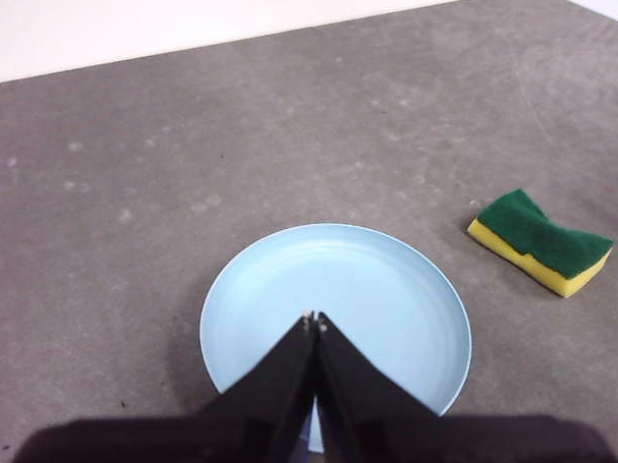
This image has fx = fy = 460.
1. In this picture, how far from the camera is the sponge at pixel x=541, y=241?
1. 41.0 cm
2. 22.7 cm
1
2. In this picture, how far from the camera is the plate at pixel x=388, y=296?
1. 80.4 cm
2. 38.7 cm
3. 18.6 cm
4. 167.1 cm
2
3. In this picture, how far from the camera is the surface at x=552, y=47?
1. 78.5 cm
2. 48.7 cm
1
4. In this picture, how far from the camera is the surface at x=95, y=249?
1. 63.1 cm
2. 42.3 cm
2
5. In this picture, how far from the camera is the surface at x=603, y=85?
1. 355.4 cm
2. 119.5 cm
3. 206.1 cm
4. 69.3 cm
4
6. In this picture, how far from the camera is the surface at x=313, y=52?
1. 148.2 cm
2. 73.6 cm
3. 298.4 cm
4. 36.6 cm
2
